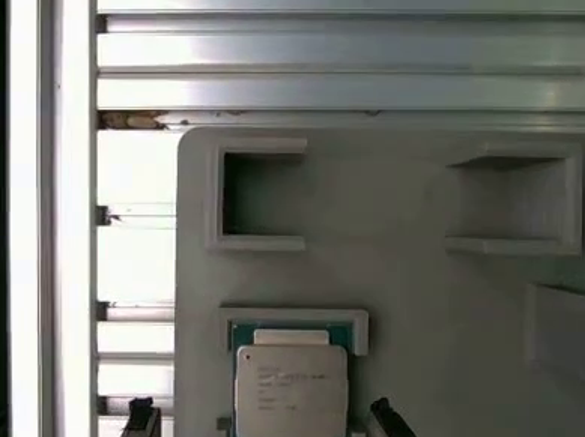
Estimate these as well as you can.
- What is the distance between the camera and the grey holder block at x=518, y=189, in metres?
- About 0.233 m.
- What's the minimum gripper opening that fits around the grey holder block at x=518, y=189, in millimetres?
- Just about 47 mm.
